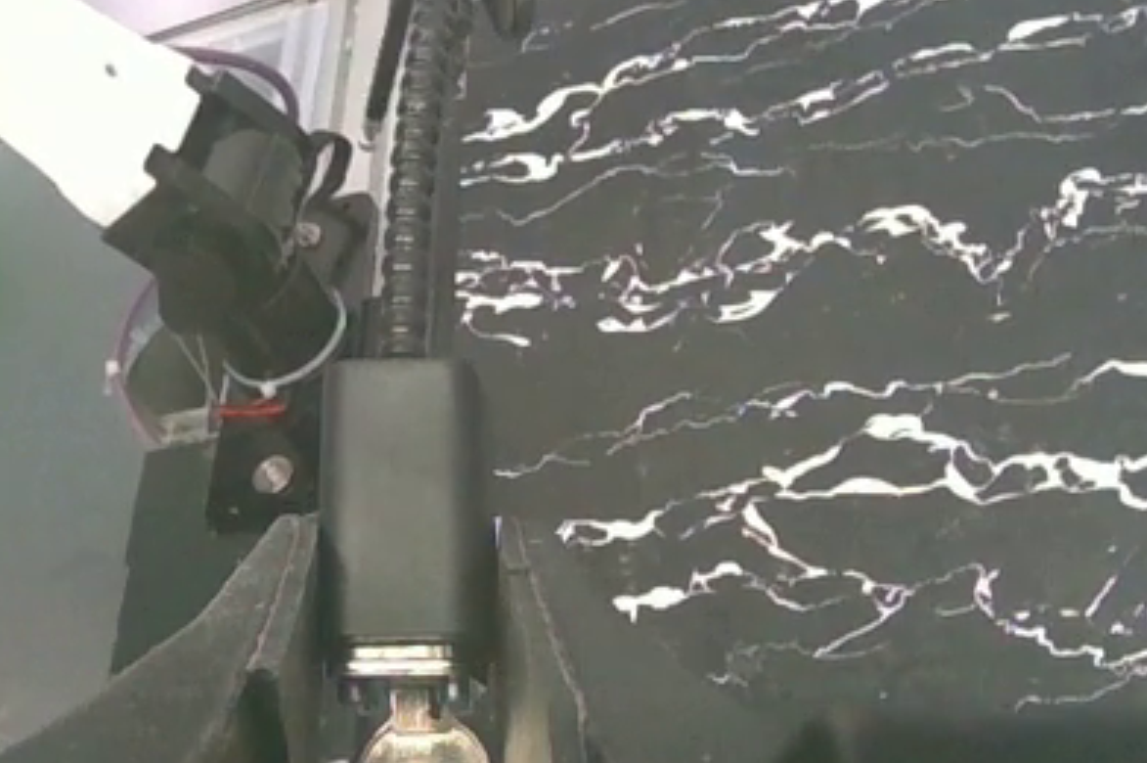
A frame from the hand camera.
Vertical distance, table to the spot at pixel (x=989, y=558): 0 centimetres.
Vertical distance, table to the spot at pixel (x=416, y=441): 33 centimetres.
